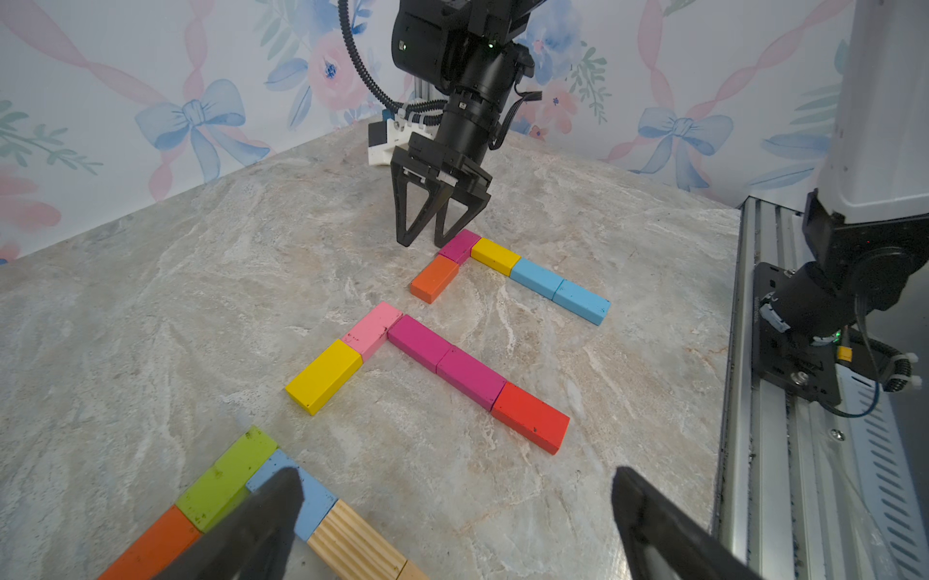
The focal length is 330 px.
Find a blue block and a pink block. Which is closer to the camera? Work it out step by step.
Blue block: pixel (591, 307), depth ~ 36.3 cm
Pink block: pixel (366, 337), depth ~ 31.4 cm
Depths: 31.4 < 36.3
Answer: pink block
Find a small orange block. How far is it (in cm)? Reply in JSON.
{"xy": [440, 272], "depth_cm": 38.0}
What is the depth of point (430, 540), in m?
0.227
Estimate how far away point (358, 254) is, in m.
0.412
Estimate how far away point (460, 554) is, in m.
0.224
